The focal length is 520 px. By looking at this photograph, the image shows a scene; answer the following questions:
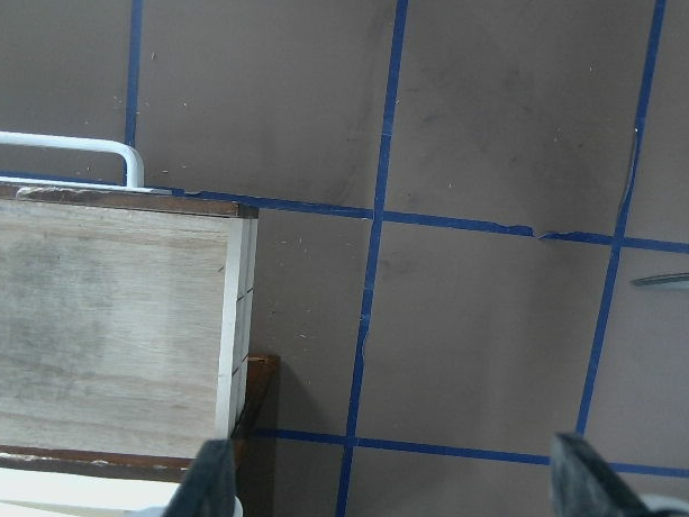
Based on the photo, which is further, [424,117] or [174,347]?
[424,117]

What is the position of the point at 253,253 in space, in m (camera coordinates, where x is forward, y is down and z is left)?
(0.393, -0.004, 0.068)

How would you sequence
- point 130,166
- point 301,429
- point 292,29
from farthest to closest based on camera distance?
point 301,429
point 292,29
point 130,166

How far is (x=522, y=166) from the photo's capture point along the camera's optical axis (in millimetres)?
500

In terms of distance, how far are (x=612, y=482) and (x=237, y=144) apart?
0.447m

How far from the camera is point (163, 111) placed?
1.630 feet

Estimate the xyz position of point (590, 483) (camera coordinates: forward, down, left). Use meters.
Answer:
(0.121, 0.053, -0.057)

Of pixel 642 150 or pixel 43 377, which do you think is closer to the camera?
pixel 43 377

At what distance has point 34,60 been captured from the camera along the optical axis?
491 millimetres

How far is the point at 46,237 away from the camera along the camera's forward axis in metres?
0.397

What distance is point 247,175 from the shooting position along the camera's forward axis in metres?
0.505

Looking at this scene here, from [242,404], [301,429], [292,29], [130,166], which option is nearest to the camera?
[130,166]

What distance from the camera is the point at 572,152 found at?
1.632ft

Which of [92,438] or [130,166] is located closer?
[130,166]

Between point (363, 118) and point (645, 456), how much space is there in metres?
0.458

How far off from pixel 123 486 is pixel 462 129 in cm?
40.2

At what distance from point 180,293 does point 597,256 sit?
393 millimetres

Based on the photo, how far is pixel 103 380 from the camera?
1.329 feet

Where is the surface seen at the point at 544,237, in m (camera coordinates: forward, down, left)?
(0.511, -0.020, -0.196)

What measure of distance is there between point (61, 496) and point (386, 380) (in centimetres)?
30.1

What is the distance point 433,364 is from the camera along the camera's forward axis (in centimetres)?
53.2

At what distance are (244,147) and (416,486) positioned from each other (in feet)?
1.285

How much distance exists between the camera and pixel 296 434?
1.787ft
